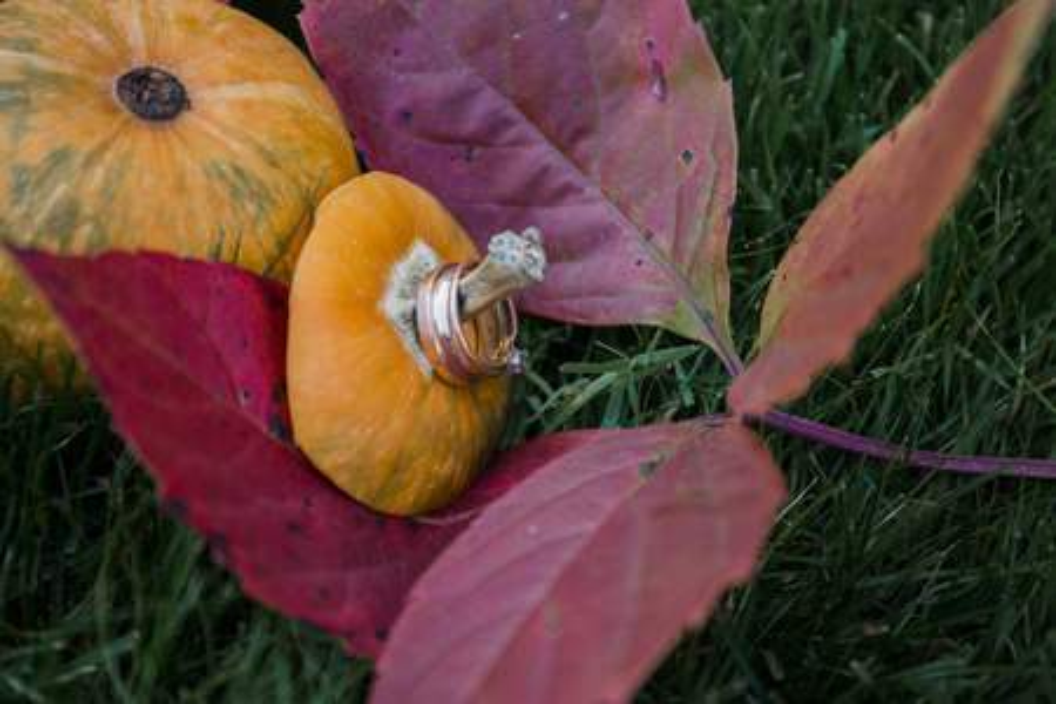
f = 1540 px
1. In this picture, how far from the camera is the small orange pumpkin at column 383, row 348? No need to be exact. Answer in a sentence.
Its depth is about 26 centimetres.
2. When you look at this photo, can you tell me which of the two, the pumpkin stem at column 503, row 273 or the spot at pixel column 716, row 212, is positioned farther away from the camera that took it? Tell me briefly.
The spot at pixel column 716, row 212, by depth.
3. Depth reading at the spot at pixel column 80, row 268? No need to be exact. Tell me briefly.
Maybe 23 centimetres.
